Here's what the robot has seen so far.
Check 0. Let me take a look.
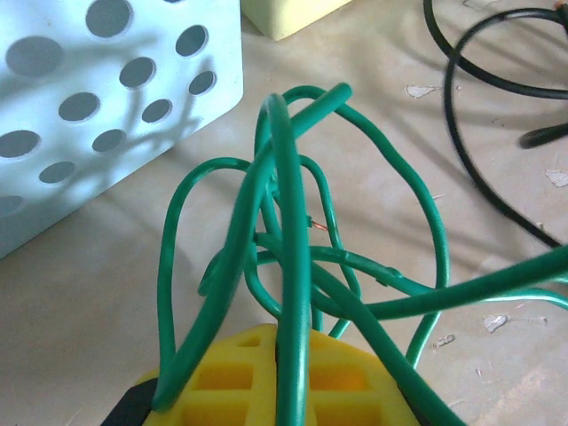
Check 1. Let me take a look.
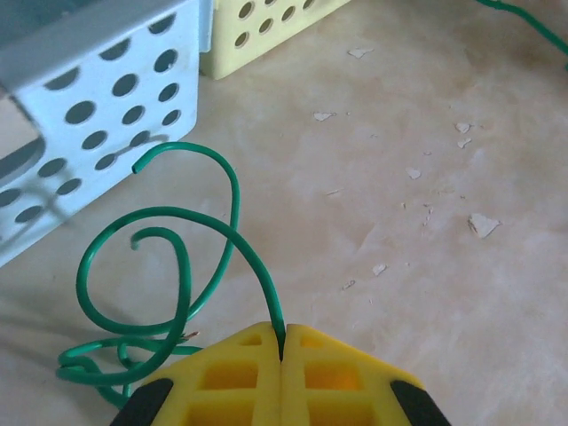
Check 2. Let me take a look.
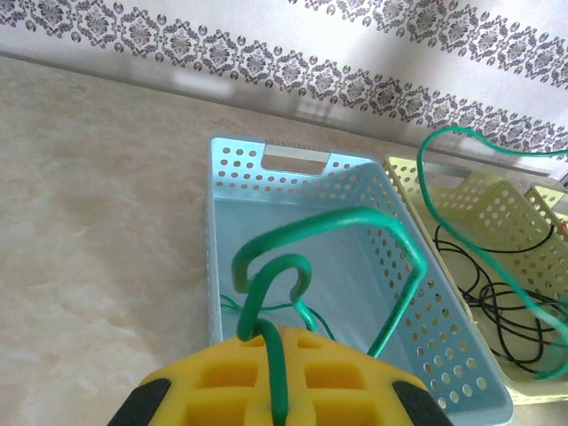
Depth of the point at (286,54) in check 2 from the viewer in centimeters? About 55.9 centimetres.
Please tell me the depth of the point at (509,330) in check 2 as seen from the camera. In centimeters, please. About 39.9 centimetres from the camera.
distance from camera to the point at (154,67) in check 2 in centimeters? Depth: 55.5 centimetres.
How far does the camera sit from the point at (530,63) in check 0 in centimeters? Close to 12.9 centimetres.
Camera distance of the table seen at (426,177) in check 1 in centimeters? It's about 17.6 centimetres away.
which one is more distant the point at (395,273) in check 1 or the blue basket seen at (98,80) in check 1 The point at (395,273) in check 1 is more distant.
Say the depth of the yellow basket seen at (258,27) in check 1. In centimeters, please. The camera is 15.5 centimetres from the yellow basket seen at (258,27) in check 1.
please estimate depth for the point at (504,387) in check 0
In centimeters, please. The depth is 9.5 centimetres.
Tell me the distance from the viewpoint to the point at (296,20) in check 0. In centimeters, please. 12.4 centimetres, roughly.
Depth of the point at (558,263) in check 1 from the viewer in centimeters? The point at (558,263) in check 1 sits about 17.3 centimetres away.
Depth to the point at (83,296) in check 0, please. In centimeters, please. Looks like 10.1 centimetres.
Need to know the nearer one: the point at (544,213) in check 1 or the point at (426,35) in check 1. That would be the point at (544,213) in check 1.
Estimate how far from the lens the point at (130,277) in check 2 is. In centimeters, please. The camera is 32.0 centimetres from the point at (130,277) in check 2.
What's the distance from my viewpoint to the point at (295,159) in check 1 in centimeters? The depth is 16.6 centimetres.
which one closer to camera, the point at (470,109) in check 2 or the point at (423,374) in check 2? Pretty sure it's the point at (423,374) in check 2.
